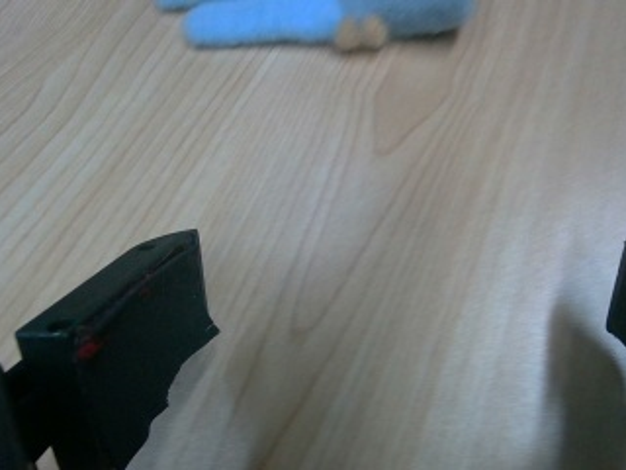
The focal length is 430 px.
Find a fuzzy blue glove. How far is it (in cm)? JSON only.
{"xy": [225, 24], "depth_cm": 15.4}
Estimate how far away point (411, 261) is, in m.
0.113
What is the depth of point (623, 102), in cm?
13.3
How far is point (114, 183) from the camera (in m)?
0.132
